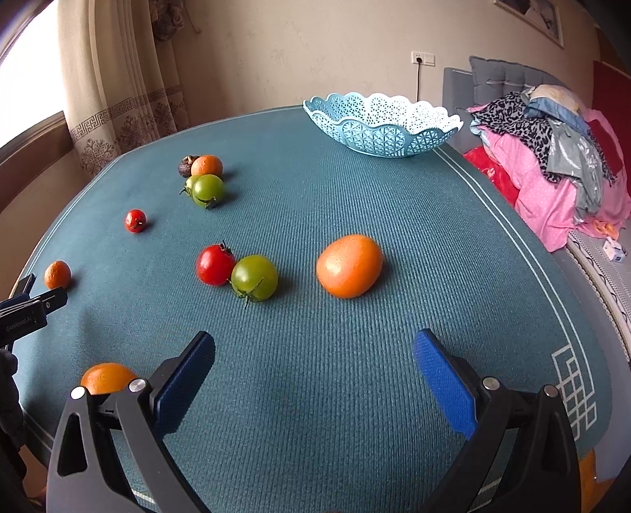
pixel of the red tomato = (215, 264)
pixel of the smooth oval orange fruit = (349, 264)
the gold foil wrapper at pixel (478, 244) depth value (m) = No gold foil wrapper in this image
